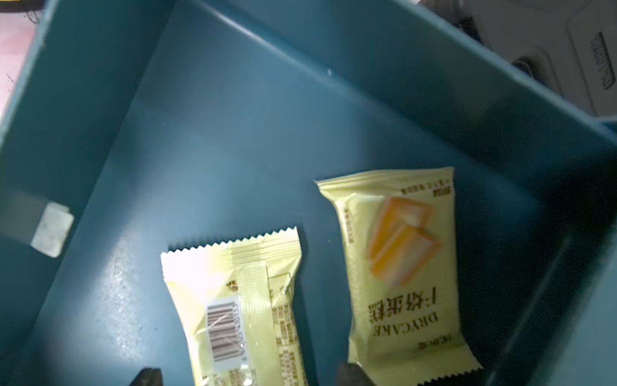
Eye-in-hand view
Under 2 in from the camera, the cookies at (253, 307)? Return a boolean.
false

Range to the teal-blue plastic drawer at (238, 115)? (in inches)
approx. 5.3 in

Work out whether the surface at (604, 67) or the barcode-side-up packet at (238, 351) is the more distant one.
the surface at (604, 67)

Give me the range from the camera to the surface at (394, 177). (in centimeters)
approx. 13.0 cm

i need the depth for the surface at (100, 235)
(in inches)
approx. 4.7 in

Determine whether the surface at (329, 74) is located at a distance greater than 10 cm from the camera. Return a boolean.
true

